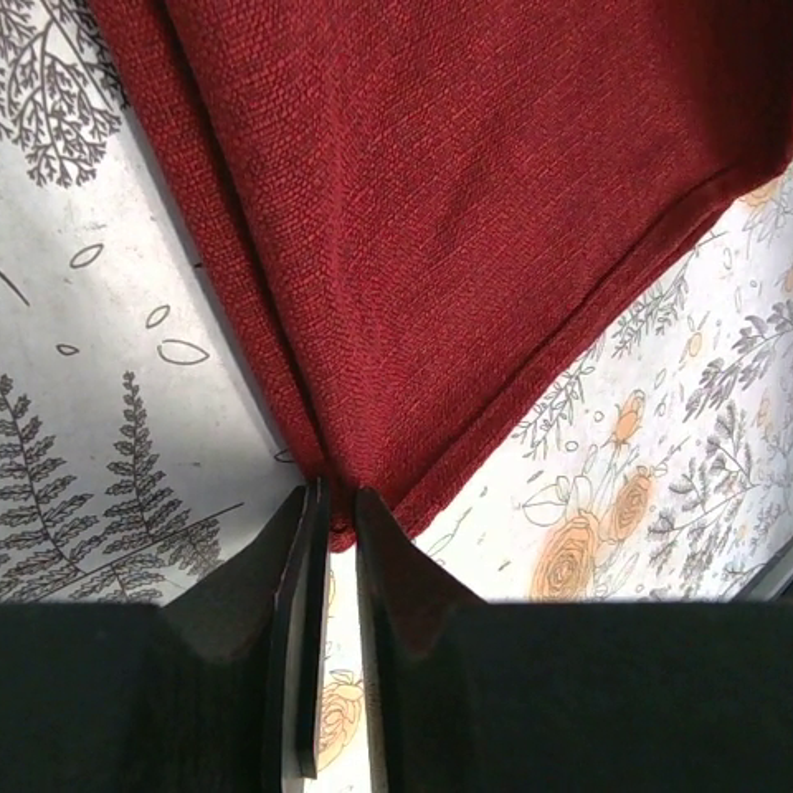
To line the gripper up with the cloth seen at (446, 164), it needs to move 2.4 cm to the right.
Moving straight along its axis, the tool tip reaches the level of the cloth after 5.3 cm.
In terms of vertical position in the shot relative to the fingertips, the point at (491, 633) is further down.
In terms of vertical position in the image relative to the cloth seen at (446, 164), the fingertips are further down.
